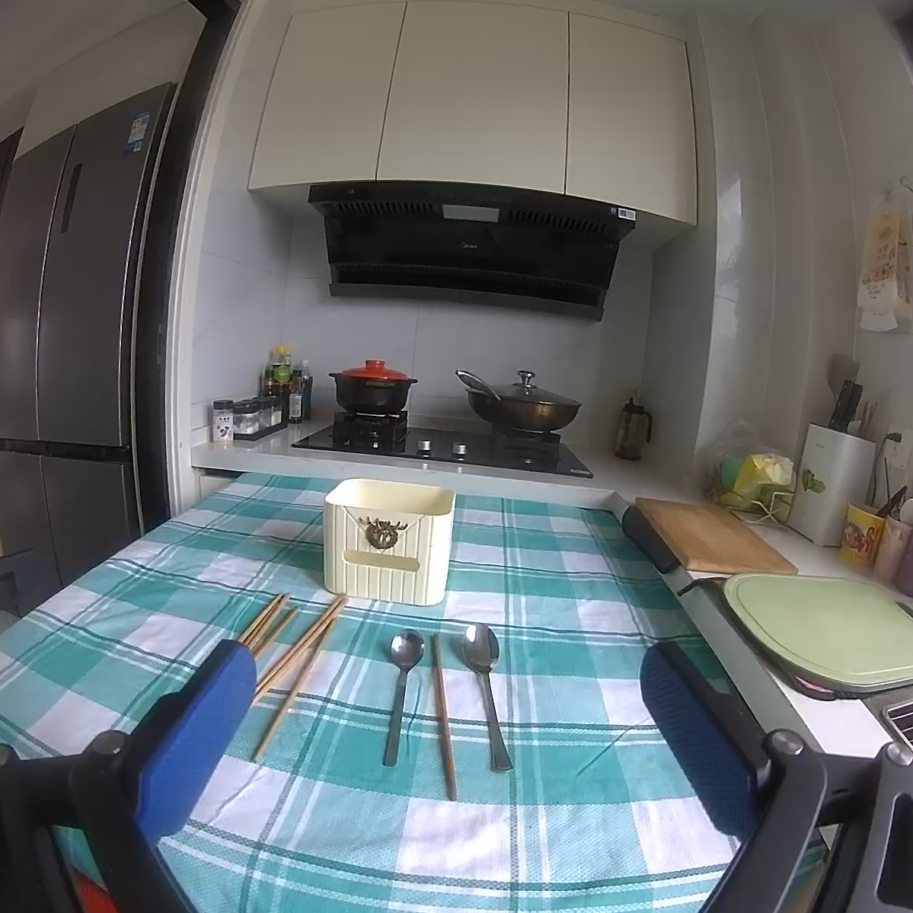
Query: Please report the distance between the lens and the chopstick at (x=438, y=683). No need to be exact.
Result: 45 cm
Query: Tell me the distance between the camera and the green board at (x=832, y=638). No need to be exact.
Result: 40 cm
Query: More than 30 cm wide: is that true of the red-lidded pot?
Result: no
